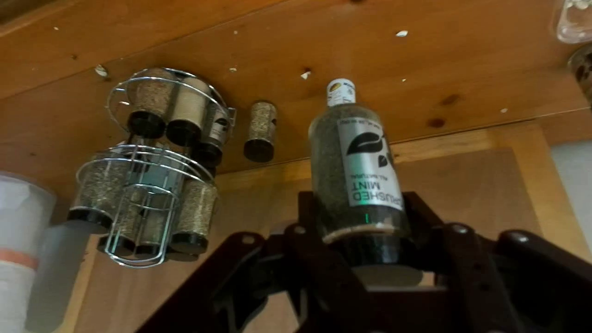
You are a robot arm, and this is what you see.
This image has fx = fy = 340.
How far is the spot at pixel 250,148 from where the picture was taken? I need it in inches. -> Around 19 inches.
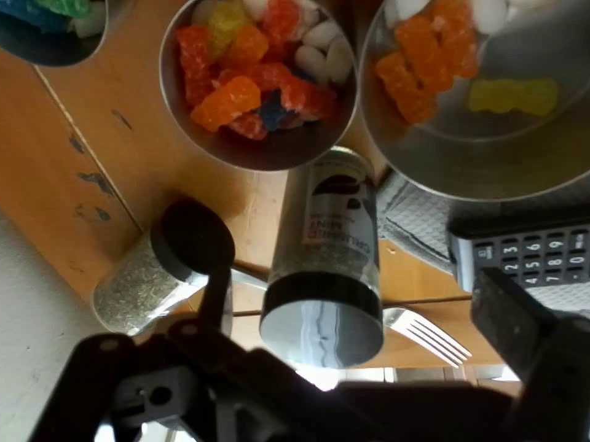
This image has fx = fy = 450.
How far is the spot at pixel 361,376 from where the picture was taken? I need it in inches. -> Around 13 inches.
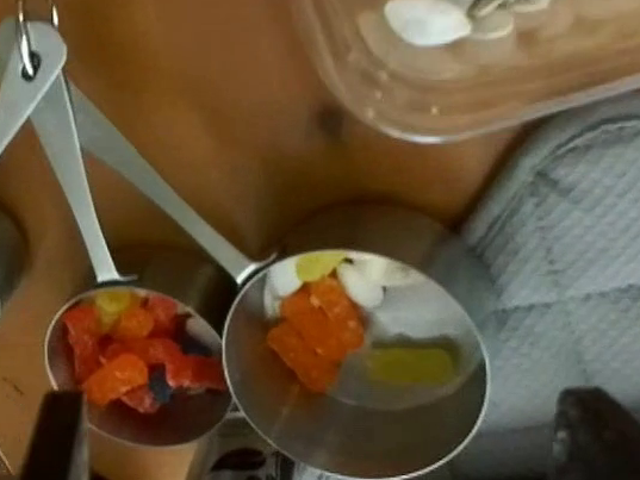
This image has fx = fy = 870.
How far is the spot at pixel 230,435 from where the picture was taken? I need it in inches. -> Around 13 inches.
